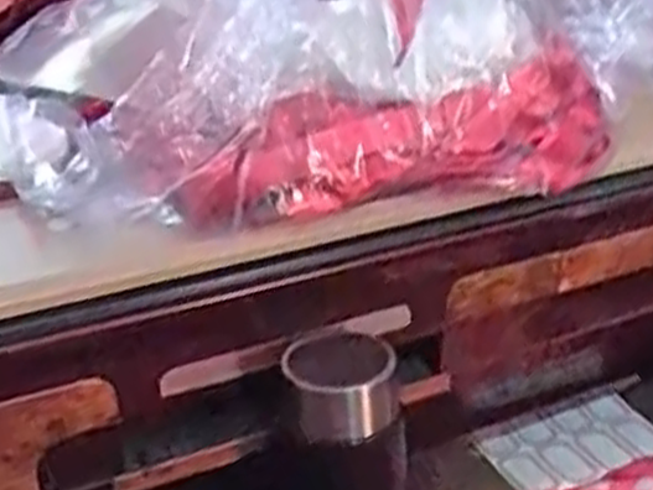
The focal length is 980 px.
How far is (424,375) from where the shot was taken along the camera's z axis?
56.8 centimetres

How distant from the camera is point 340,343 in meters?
0.53

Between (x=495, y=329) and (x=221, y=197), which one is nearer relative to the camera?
(x=221, y=197)

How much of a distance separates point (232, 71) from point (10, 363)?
0.17 metres

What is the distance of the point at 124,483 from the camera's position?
511mm

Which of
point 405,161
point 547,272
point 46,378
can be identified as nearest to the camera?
point 46,378

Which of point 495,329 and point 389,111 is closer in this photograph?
point 389,111

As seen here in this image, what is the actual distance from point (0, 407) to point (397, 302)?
212mm

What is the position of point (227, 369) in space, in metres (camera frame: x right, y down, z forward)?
(-0.051, 0.064, 0.508)

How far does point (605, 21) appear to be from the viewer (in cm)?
52.0

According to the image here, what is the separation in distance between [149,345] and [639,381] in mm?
454

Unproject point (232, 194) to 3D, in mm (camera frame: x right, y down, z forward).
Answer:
(-46, -25, 481)

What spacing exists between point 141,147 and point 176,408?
0.14 metres

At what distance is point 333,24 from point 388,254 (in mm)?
124

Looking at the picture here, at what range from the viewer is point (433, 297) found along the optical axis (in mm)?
550

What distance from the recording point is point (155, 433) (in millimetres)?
504

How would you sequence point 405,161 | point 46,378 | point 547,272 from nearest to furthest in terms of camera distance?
point 46,378 < point 405,161 < point 547,272

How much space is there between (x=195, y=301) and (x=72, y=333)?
0.06m

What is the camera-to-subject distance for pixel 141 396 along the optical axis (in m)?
0.49

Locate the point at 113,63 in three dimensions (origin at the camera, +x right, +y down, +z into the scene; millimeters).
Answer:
(-107, -91, 493)

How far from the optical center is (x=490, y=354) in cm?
59.0

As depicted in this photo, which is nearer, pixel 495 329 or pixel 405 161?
pixel 405 161

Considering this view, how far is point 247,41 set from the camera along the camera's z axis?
1.527 ft
